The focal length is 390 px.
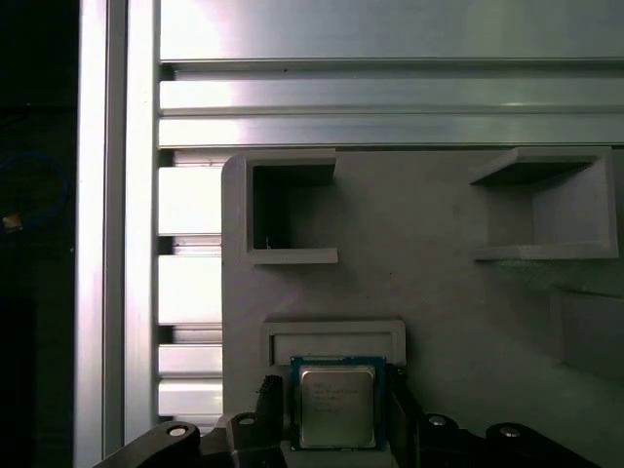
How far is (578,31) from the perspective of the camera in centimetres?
17.7

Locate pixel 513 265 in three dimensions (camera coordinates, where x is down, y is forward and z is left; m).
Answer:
(0.011, 0.166, -0.088)

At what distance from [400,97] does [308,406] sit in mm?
140

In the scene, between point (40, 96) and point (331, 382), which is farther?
point (40, 96)

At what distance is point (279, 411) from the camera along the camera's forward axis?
0.458ft

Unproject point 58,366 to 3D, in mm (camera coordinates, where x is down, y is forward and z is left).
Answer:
(337, 1017, 672)

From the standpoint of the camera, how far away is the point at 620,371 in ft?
0.435

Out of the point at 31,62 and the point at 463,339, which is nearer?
the point at 463,339

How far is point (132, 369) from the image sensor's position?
17.3 centimetres

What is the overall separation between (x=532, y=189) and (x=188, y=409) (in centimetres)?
17.8

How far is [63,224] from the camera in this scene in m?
1.035

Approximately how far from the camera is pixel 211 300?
0.569ft

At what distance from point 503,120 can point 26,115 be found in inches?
49.61

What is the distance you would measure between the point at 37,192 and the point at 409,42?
1168 mm

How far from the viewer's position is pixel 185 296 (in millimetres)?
174

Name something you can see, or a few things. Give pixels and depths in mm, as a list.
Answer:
- cpu (336, 406): 150 mm

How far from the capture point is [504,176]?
0.506 ft

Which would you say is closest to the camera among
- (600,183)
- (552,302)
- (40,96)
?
(600,183)
